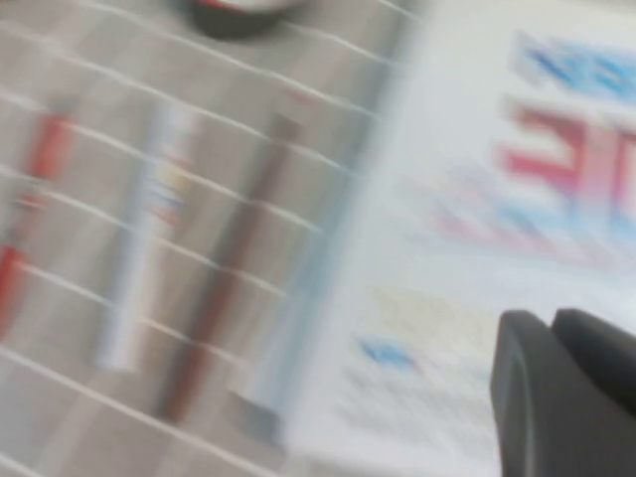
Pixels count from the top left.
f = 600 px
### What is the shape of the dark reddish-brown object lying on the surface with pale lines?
It is long, thin and straight, like a stick.

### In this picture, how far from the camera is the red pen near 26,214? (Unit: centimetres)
30.3

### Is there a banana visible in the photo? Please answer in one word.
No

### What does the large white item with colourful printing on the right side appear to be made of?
It appears to be made of paper or card.

